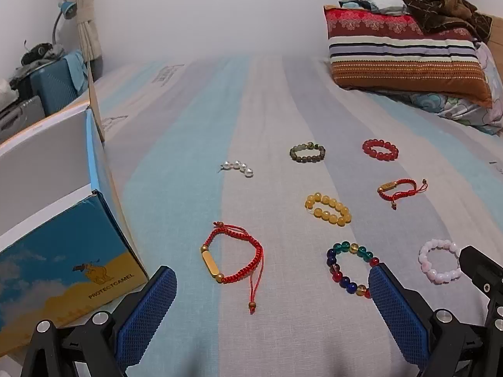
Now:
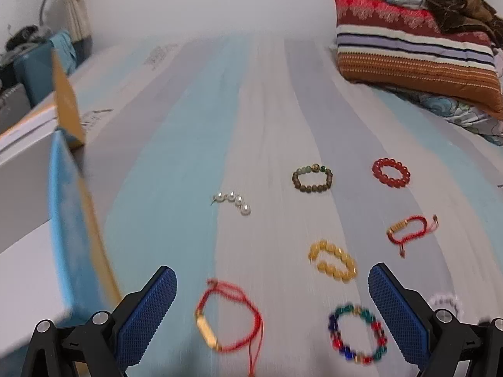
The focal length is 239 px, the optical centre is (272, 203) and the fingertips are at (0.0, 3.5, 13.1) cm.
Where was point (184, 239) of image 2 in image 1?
[195, 196]
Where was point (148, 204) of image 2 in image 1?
[163, 175]
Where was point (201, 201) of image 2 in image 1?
[210, 169]
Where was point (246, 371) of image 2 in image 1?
[247, 299]
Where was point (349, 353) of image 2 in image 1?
[349, 284]
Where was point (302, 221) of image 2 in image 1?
[298, 182]
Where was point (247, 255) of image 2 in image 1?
[249, 205]
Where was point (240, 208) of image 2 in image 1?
[244, 172]
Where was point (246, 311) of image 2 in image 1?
[249, 245]
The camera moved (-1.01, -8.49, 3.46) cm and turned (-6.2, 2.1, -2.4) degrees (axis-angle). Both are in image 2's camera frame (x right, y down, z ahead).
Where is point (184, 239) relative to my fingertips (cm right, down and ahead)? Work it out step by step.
Same point in image 1: (195, 196)
Lens distortion: small
Without the rotation = (195, 196) rotated by (6.2, -2.1, 2.4) degrees = (185, 166)
Parallax in y = 166 − 239 = -73 px
Pixels from centre = 166 − 203 = -37 px
Depth = (focal length × move down − pixels from centre × move ahead) ÷ parallax = (239 × (-8.49) − (-37) × 3.46) ÷ (-73) = (-2029.11 − (-128.02)) ÷ (-73) = -1901.09 ÷ (-73) = 26.0 cm
Right of the camera ≈ -10.1 cm
Down from the camera ≈ 4.1 cm
Offset = (right, down, depth) − fingertips = (-10.1, 4.1, 26.0) − (0.0, 3.5, 13.1) = (-10.1, 0.6, 12.9) cm
Between the fingers? no
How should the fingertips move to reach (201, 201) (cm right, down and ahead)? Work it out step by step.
Same point in image 1: (210, 169)
Lens distortion: small
Without the rotation = (210, 169) rotated by (6.2, -2.1, 2.4) degrees = (201, 139)
Parallax in y = 139 − 201 = -62 px
Pixels from centre = 139 − 203 = -64 px
Depth = (focal length × move down − pixels from centre × move ahead) ÷ parallax = (239 × (-8.49) − (-64) × 3.46) ÷ (-62) = (-2029.11 − (-221.44)) ÷ (-62) = -1807.67 ÷ (-62) = 29.2 cm
Right of the camera ≈ -8.9 cm
Down from the camera ≈ -0.3 cm
Offset = (right, down, depth) − fingertips = (-8.9, -0.3, 29.2) − (0.0, 3.5, 13.1) = (-8.9, -3.8, 16.1) cm
Between the fingers? no
